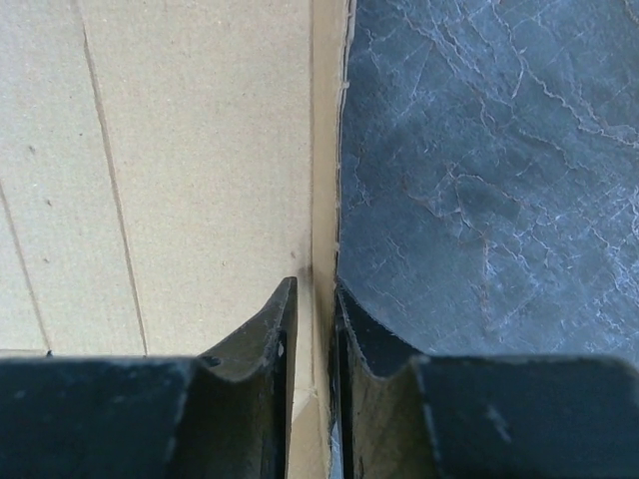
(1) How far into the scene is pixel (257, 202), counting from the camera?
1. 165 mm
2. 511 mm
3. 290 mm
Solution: 1. 165 mm
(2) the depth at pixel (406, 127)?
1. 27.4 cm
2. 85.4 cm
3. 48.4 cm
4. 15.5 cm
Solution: 4. 15.5 cm
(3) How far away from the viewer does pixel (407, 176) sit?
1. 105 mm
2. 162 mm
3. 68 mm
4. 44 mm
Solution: 2. 162 mm
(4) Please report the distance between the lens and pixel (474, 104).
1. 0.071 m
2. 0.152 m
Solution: 2. 0.152 m
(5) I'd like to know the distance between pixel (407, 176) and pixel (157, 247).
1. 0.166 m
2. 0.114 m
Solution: 2. 0.114 m
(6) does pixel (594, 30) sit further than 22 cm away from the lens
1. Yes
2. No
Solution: 2. No
